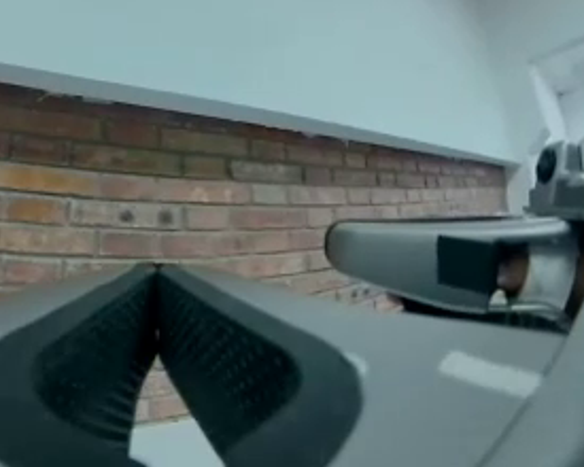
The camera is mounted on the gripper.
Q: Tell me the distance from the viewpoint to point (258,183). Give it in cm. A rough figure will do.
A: 76cm.
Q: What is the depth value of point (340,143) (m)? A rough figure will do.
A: 0.98m.
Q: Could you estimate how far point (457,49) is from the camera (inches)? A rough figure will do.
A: 61in.
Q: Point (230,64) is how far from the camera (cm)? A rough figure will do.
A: 55cm.
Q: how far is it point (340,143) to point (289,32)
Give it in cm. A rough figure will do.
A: 39cm.
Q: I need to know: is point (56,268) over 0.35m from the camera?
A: Yes.
